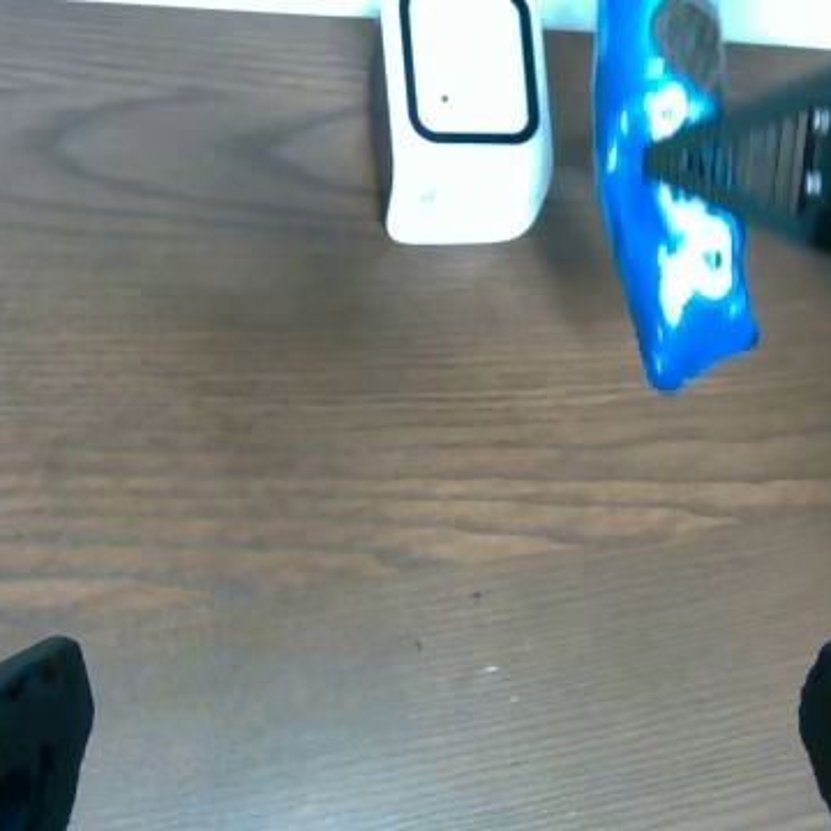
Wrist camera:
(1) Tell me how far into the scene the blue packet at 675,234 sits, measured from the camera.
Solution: Around 0.292 meters
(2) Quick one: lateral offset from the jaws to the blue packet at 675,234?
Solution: Right by 0.091 meters
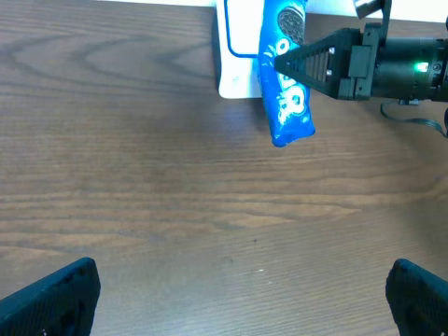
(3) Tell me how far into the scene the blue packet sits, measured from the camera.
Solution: Around 0.331 meters
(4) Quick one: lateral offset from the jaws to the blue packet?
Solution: Right by 0.048 meters
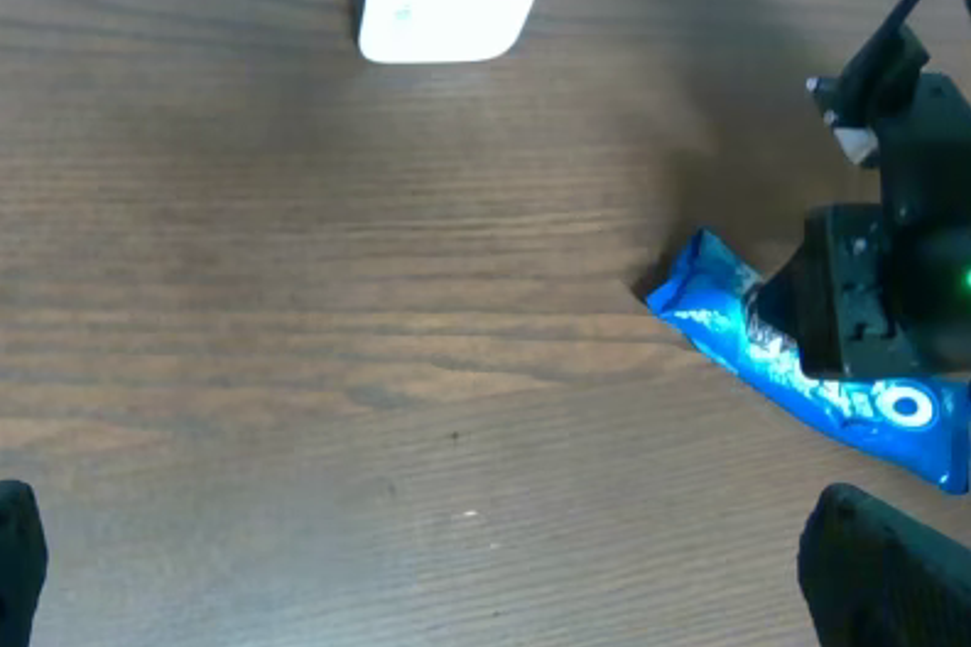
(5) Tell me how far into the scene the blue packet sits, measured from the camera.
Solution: Around 0.393 meters
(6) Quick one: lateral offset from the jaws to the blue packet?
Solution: Right by 0.239 meters
